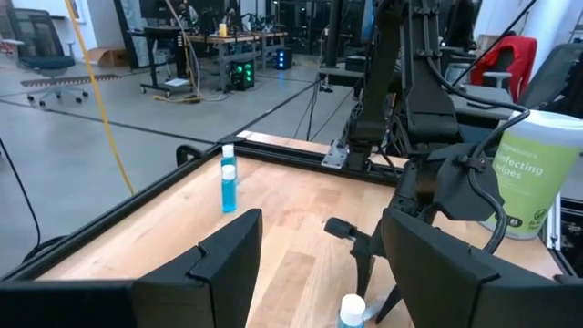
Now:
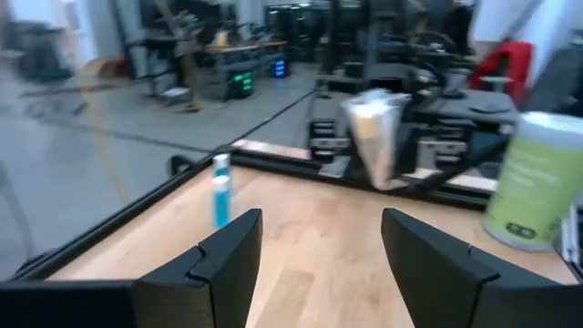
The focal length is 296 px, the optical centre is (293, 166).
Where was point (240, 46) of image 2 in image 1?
[241, 36]
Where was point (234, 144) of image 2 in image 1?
[239, 135]
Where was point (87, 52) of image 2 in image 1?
[88, 41]
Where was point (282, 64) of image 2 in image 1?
[284, 55]
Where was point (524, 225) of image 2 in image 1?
[511, 215]
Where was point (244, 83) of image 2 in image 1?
[246, 74]
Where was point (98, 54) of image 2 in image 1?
[99, 43]
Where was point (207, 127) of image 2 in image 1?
[208, 118]
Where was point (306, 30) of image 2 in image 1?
[308, 21]
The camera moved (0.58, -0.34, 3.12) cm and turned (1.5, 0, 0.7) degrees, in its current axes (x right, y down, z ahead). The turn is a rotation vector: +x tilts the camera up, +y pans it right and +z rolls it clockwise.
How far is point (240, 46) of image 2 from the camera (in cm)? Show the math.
Same point in image 1: (241, 36)
Lens distortion: small
With the camera's turn undone = (241, 36) rotated by (-1.5, 0, -0.7) degrees = (240, 46)
Parallax in x = 240 - 240 = 0 px, too small to triangulate
Estimated depth ≈ 533.2 cm
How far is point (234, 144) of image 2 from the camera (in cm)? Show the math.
Same point in image 1: (239, 135)
Lens distortion: small
With the camera's turn undone = (239, 135) rotated by (-1.5, 0, -0.7) degrees = (239, 143)
Parallax in x = 239 - 234 = 5 px, too small to triangulate
Estimated depth ≈ 87.4 cm
